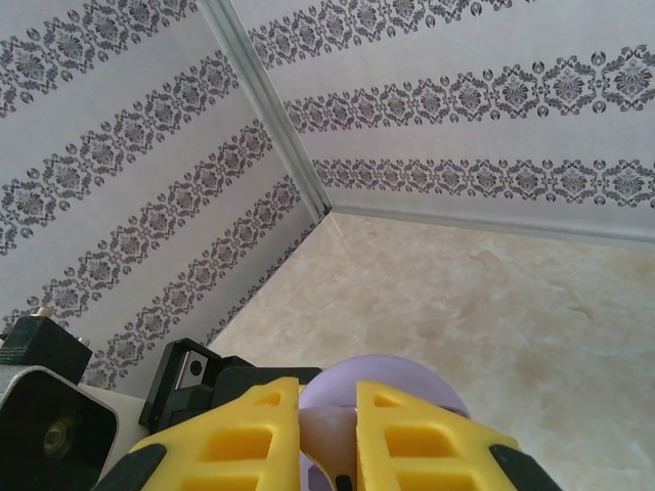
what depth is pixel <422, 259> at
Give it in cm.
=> 64.7cm.
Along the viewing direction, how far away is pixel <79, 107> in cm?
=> 57.4cm.
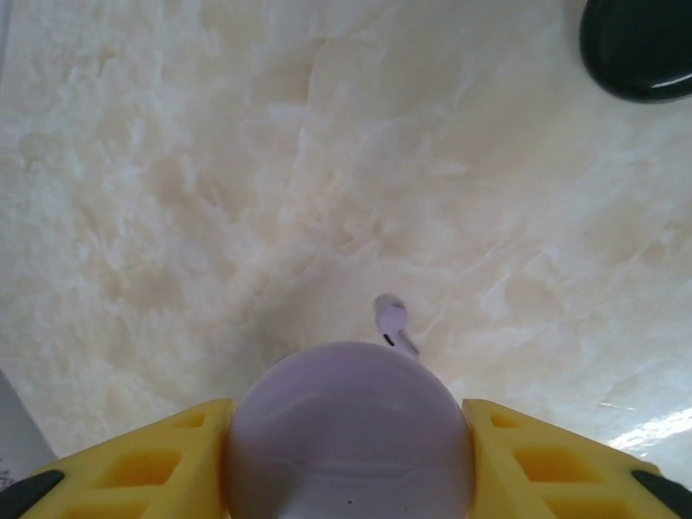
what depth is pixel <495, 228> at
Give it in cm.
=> 18.7cm.
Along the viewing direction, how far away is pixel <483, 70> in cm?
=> 17.3cm.
